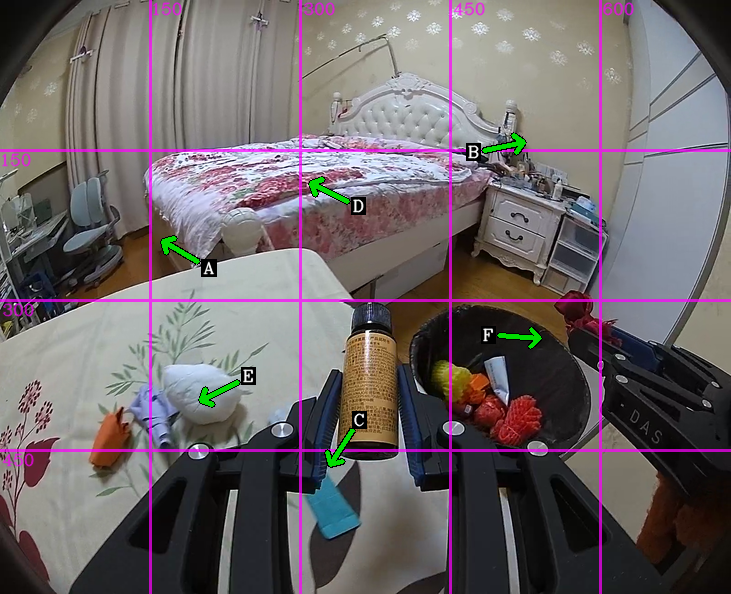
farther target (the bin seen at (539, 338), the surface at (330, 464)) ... The bin seen at (539, 338)
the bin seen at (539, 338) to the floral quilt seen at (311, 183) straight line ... 71.2 cm
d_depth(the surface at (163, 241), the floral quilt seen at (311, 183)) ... 78.3 cm
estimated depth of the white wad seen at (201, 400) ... 15.9 cm
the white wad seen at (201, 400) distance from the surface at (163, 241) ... 198.1 cm
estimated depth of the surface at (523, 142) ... 160.1 cm
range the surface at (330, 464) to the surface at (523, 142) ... 230.2 cm
